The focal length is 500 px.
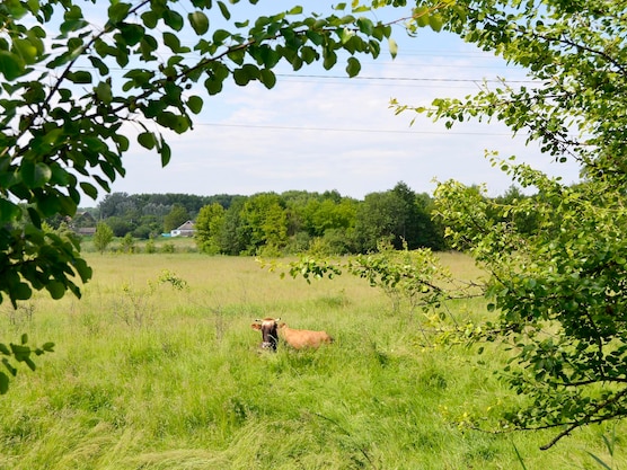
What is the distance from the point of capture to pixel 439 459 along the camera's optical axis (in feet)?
13.8

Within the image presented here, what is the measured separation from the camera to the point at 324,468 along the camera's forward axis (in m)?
3.79

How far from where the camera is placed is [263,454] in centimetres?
413

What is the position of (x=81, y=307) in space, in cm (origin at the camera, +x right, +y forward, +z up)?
(-495, 1044, -154)

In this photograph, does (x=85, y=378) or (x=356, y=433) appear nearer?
(x=356, y=433)

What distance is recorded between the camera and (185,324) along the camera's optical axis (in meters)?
8.86

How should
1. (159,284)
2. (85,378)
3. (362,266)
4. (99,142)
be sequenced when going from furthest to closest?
1. (159,284)
2. (85,378)
3. (362,266)
4. (99,142)

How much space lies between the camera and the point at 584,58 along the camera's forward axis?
2649 millimetres

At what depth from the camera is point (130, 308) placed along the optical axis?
952 cm

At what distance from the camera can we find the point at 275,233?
46.6 m

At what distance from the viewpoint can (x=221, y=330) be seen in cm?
802

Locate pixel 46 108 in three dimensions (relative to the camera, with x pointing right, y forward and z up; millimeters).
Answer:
(-632, 1155, 299)

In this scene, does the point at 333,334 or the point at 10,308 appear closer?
the point at 333,334

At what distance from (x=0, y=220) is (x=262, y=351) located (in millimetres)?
6351

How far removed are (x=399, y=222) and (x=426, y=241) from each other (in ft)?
11.2

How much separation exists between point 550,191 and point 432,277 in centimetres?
82

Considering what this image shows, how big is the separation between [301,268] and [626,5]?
7.05ft

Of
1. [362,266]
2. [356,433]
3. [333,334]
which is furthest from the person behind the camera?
[333,334]

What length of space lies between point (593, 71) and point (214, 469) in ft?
11.8

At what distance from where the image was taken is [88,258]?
28635mm

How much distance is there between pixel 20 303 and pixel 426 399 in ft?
27.2

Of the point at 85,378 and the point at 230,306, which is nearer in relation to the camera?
the point at 85,378

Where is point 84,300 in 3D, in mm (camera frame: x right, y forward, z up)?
(-5392, 11477, -1537)
